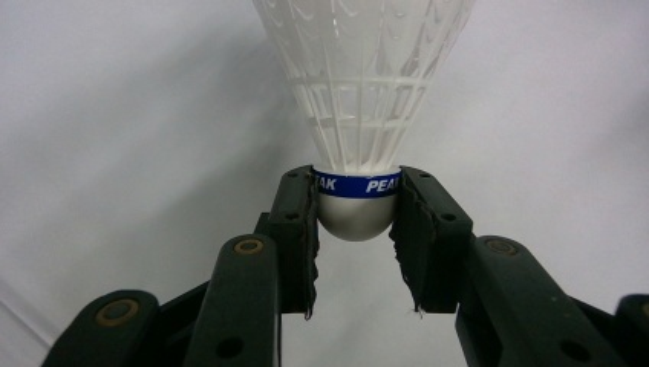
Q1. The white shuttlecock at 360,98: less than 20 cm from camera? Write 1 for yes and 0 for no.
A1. 1

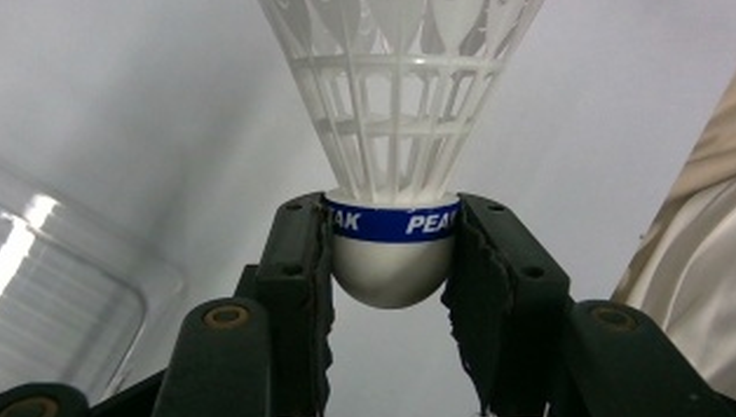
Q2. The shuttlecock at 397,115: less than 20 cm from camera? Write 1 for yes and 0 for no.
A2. 1

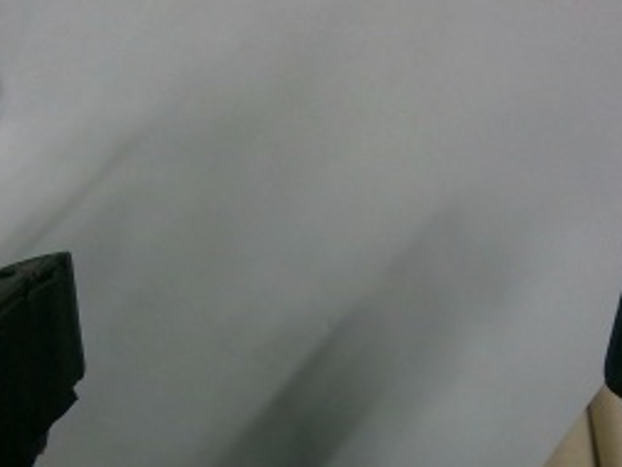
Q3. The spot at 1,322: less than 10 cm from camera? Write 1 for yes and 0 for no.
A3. 1

